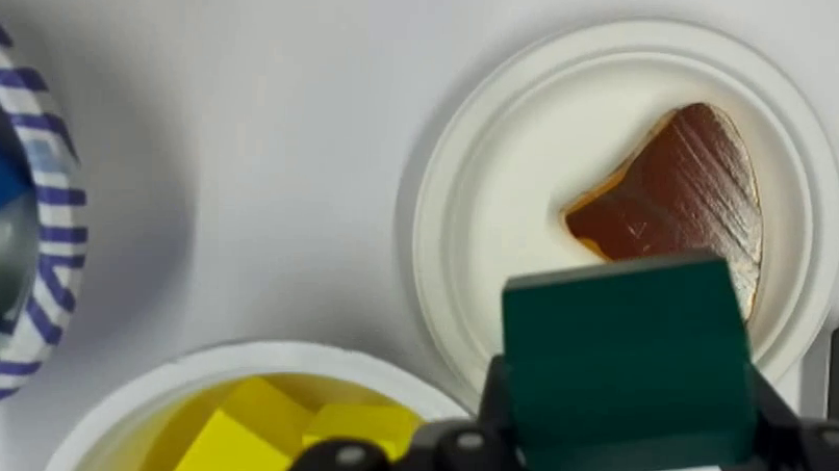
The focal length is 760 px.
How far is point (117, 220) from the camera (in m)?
0.265
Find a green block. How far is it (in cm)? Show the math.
Location: (630, 361)
Opposite edges: (506, 380), (750, 355)
Size in pixels = √((750 - 506)² + (380 - 355)²) = 245 px
Physical size ≈ 4.4 cm
Distance from the camera = focal length × physical size / size in pixels = 760 × 4.4 / 245 = 13.6 cm
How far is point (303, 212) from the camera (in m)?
0.270
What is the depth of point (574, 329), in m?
0.141
